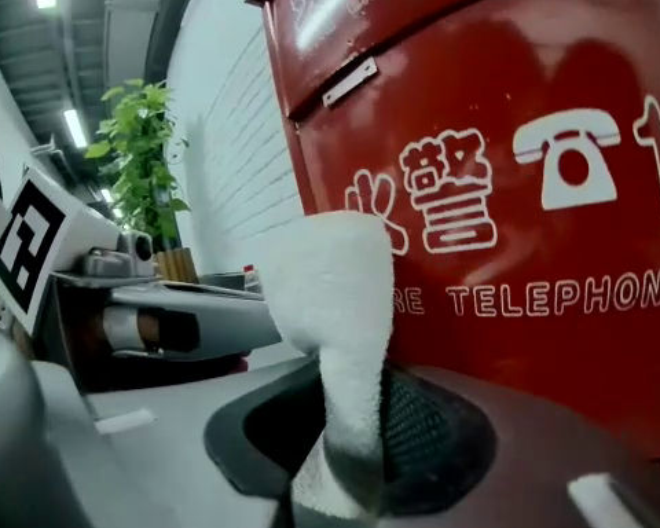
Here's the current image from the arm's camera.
- What's the camera's distance to the spot at pixel (x=334, y=360)?
A. 10.2 centimetres
B. 6.8 centimetres
- B
- From the viewpoint of this shot, is the spot at pixel (x=248, y=88) under 20 centimetres away?
A. No
B. Yes
- A
- If you measured from the camera, how much farther would the spot at pixel (x=250, y=103) be than the spot at pixel (x=271, y=85)?
A. 17.8 centimetres
B. 9.5 centimetres
- B
